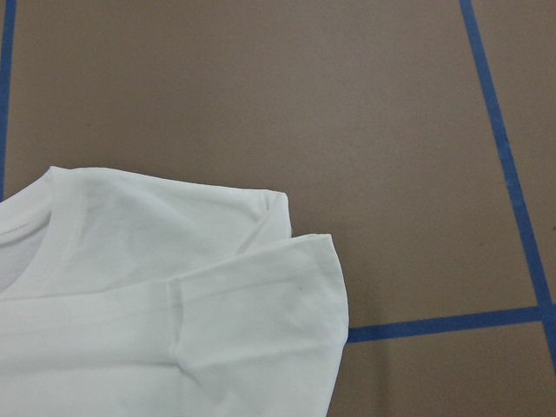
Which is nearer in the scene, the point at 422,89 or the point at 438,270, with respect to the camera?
the point at 438,270

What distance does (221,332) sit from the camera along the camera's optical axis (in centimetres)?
27.9

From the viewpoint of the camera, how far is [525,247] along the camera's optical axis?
28.7cm

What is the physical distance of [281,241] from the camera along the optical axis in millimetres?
293

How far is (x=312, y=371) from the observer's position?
26.7 cm

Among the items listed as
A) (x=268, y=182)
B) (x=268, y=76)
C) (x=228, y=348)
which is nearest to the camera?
(x=228, y=348)

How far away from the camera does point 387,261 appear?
28.9cm

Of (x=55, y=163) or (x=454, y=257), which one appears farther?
(x=55, y=163)

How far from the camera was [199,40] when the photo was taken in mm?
343

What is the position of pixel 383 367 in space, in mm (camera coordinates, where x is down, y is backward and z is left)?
(109, -271, -71)

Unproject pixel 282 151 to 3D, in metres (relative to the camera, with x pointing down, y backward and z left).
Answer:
(-0.043, -0.314, -0.003)

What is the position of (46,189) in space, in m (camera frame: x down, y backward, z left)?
(-0.014, -0.313, 0.181)

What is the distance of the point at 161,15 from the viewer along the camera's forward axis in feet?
1.15

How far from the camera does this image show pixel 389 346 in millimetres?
275

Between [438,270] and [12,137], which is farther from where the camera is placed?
[12,137]

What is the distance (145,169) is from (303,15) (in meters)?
0.19

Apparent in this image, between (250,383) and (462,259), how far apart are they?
17.2 centimetres

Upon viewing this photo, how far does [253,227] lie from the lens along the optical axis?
29.8cm

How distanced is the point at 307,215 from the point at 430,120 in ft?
0.41

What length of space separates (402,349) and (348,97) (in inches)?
7.63

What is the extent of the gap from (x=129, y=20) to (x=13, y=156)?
15.1 centimetres

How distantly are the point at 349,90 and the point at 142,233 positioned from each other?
0.648ft

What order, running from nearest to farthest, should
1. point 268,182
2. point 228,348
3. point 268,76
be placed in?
point 228,348
point 268,182
point 268,76
